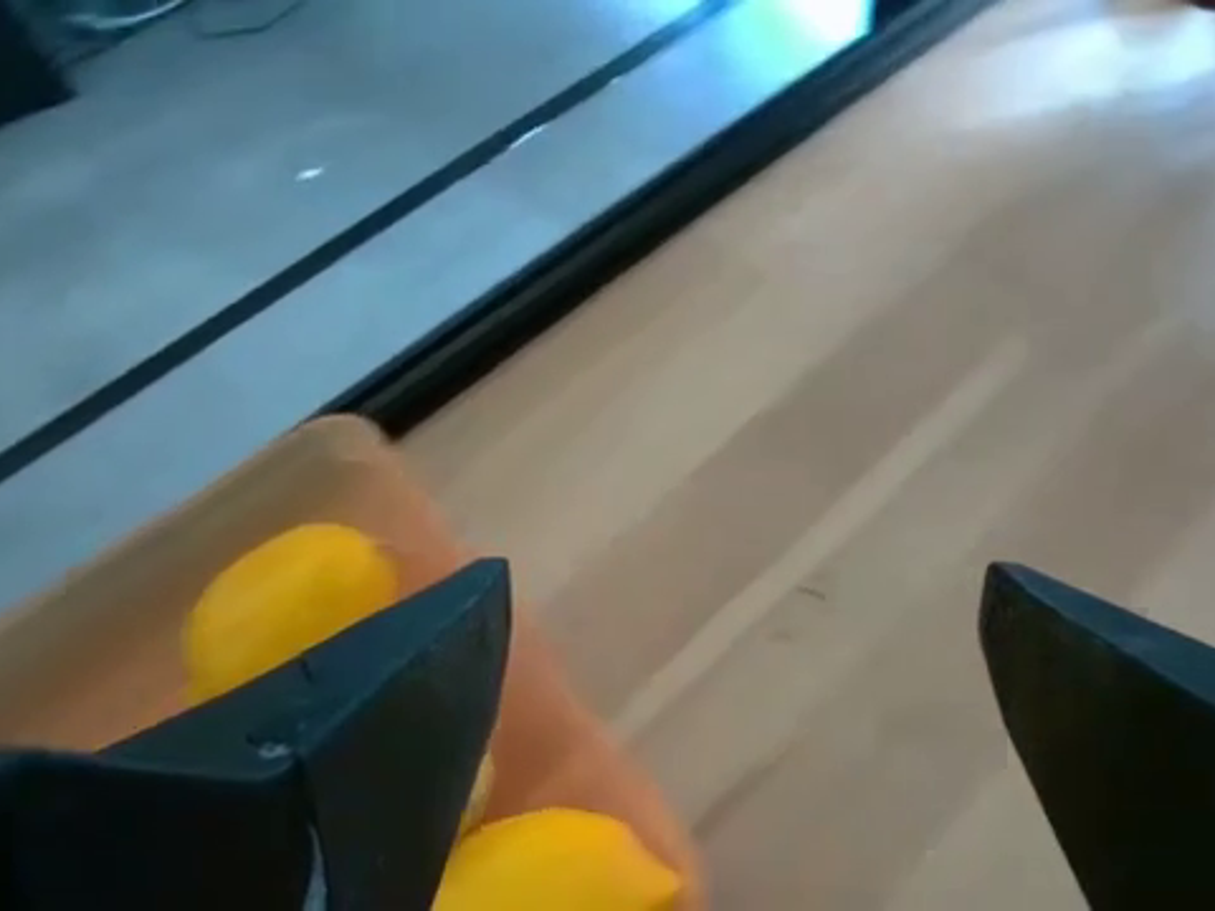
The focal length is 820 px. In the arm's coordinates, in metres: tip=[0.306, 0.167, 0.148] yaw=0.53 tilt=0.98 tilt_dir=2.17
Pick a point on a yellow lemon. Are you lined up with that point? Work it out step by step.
Yellow lemon: pixel (312, 580)
Where the gripper would land if it went straight down: (761, 848)
Error right in the image: about -0.131 m
Error up in the image: about 0.067 m
Image right, in the arm's axes = (cos(yaw), sin(yaw)) = (cos(0.53), sin(0.53)) = (0.863, 0.506)
Image up, in the arm's axes = (-sin(yaw), cos(yaw)) = (-0.506, 0.863)
Move = error right * image right + error up * image up = -0.131 * (0.863, 0.506) + 0.067 * (-0.506, 0.863) = (-0.147, -0.008) m
New position = tip + move = (0.306, 0.167) + (-0.147, -0.008) = (0.159, 0.159) m
Length of the move = sqrt((-0.147)^2 + (-0.008)^2) = 0.147 m
Lined up (within 0.02 m)? 0.147 >= 0.02, so no
